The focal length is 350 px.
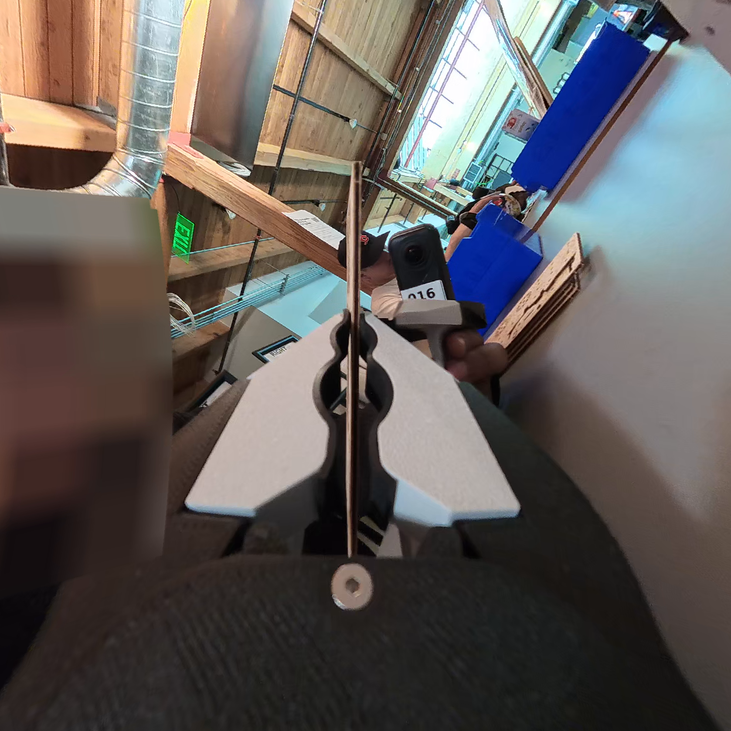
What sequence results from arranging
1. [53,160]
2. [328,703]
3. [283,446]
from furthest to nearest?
[53,160] → [283,446] → [328,703]

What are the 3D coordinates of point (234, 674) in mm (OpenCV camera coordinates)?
(-16, 37, 44)

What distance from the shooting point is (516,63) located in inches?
38.00

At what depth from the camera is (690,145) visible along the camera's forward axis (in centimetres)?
23.0

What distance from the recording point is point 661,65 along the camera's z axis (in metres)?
0.478

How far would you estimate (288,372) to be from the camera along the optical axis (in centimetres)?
9.7

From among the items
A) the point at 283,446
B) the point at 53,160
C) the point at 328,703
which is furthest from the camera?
the point at 53,160

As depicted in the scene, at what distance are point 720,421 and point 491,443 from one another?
0.073 metres

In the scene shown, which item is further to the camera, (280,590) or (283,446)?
(283,446)

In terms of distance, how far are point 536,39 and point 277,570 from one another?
23.081ft

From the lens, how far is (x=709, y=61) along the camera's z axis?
0.967ft

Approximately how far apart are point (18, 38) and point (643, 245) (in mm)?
3022

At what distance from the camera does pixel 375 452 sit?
0.077 m

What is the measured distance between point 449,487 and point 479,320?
0.184m

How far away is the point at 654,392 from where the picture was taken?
131mm

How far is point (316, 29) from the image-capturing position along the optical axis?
3.028m

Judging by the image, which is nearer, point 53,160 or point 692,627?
point 692,627

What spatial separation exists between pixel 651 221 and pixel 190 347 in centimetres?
451.0

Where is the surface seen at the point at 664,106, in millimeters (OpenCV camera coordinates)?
(294, -259, 344)

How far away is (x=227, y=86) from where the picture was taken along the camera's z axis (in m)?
2.167

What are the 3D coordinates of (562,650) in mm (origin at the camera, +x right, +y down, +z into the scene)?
(24, 36, 48)

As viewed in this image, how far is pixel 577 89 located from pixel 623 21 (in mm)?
1454
